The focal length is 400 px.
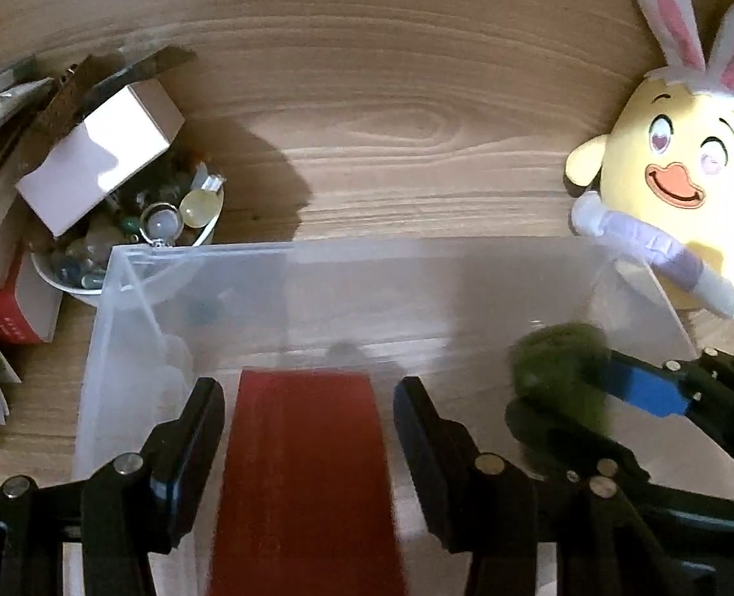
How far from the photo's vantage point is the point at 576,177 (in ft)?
0.978

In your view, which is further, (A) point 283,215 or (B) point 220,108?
(A) point 283,215

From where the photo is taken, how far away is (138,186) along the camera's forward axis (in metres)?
0.168

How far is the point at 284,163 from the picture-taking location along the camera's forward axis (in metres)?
0.246

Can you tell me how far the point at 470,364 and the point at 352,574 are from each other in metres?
0.150

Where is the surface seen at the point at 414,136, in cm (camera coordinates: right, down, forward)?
(3.5, -10.9, 25.7)

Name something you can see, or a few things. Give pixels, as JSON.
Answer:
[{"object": "blurred red foil packet", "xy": [303, 523]}, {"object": "clear plastic bin", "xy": [343, 250]}]

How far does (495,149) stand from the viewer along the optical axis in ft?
0.927

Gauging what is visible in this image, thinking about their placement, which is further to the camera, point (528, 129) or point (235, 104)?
point (528, 129)

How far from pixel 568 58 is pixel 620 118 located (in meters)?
0.072

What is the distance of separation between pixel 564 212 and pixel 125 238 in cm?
33.3

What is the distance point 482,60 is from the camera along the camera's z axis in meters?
0.220

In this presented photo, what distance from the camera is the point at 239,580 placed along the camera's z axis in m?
0.077

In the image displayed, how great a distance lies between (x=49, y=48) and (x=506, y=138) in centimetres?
31.1

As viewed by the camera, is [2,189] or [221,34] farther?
[221,34]

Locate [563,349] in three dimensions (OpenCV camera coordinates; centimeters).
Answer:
(7.4, 1.9, 13.6)

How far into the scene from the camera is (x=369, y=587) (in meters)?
0.080

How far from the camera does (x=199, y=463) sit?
0.087 m
